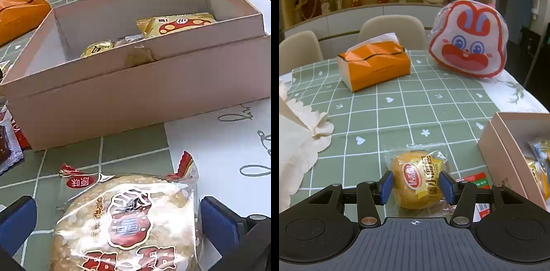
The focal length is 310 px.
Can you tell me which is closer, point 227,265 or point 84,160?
point 227,265

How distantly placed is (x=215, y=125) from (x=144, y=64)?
0.066m

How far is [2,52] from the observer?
529 mm

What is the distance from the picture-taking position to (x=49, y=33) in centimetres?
33.4

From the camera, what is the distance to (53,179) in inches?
8.60

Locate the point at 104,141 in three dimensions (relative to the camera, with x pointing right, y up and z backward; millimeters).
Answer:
(-24, -5, -236)

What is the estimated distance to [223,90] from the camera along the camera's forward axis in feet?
0.708

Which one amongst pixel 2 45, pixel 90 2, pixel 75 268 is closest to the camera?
pixel 75 268

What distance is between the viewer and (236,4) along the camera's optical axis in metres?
0.235

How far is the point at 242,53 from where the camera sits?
0.647 feet

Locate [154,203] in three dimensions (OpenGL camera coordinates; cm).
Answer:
(0.8, -2.7, -12.2)

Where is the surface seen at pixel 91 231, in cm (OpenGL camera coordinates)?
(-1.7, -3.8, -11.6)

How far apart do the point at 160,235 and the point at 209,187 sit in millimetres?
73

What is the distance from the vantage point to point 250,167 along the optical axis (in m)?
0.178

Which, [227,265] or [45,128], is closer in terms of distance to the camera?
[227,265]

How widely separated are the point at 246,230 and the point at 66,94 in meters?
0.165

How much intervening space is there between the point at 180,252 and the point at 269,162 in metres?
0.099

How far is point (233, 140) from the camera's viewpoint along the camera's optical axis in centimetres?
19.8

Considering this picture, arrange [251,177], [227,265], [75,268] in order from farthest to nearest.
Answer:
[251,177], [75,268], [227,265]

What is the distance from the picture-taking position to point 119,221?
0.118 m

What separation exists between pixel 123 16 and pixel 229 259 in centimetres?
35.0

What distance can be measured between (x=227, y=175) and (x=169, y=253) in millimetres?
86
